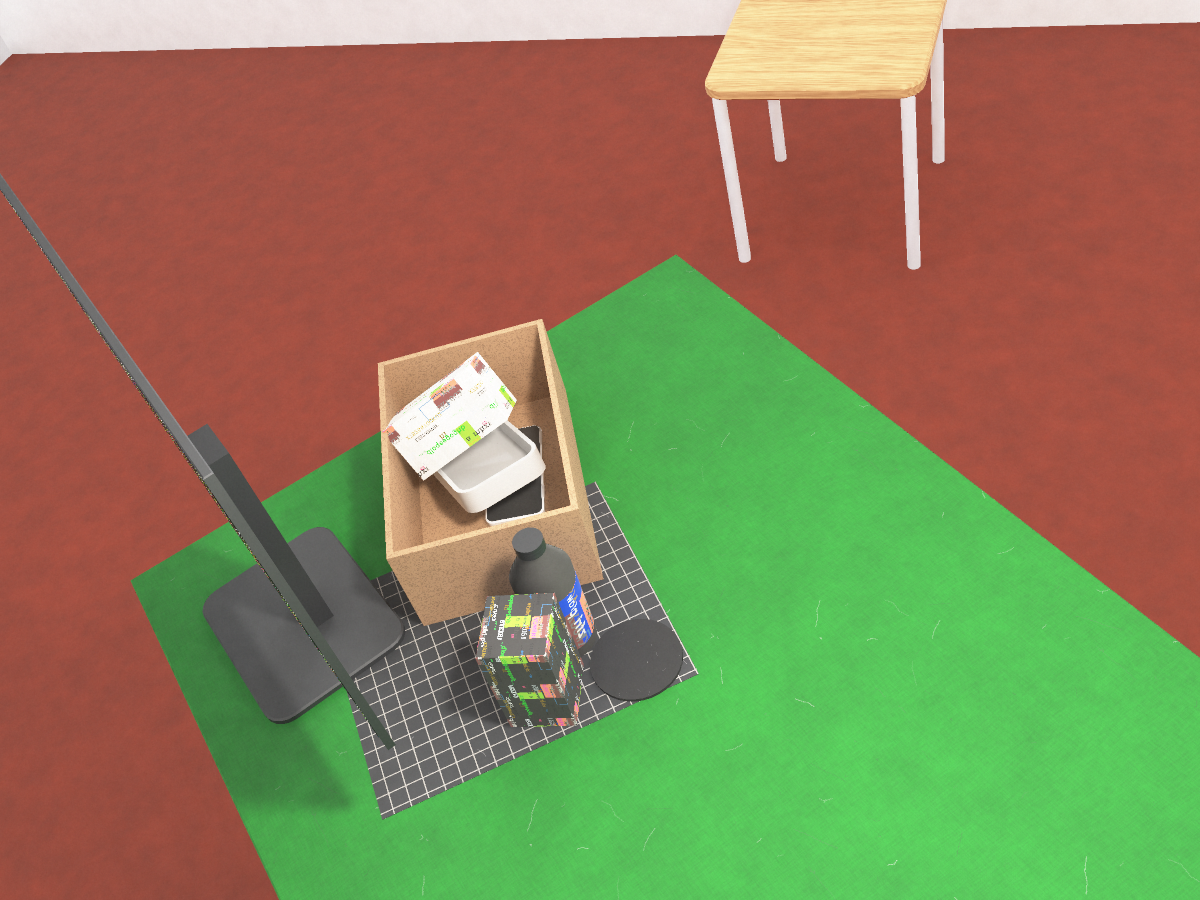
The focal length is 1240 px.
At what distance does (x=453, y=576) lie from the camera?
4.222ft

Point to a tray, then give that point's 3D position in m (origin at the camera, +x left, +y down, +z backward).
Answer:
(492,468), at (0.122, 0.021, -1.417)

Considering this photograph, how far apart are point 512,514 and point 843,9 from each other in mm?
1678

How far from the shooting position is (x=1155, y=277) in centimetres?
254.1

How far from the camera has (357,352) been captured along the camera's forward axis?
9.600ft

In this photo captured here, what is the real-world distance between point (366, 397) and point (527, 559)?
1720 millimetres

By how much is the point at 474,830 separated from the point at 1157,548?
4.733 ft

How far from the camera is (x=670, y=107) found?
3337 mm

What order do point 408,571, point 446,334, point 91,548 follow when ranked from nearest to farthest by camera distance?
point 408,571 < point 91,548 < point 446,334

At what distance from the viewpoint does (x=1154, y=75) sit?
9.793 ft

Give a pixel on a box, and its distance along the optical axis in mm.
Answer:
[450, 416], 1363 mm

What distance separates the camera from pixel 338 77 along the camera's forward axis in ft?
12.596

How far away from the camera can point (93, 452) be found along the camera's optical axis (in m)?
2.887

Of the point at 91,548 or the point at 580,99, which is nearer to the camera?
the point at 91,548

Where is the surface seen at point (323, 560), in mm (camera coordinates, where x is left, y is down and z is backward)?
(315, 126, -1419)

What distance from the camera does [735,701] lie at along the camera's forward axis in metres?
1.197

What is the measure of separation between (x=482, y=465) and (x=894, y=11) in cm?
163.4

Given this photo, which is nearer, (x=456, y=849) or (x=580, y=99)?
(x=456, y=849)

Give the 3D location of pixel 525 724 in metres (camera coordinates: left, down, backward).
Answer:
(0.073, 0.270, -1.223)
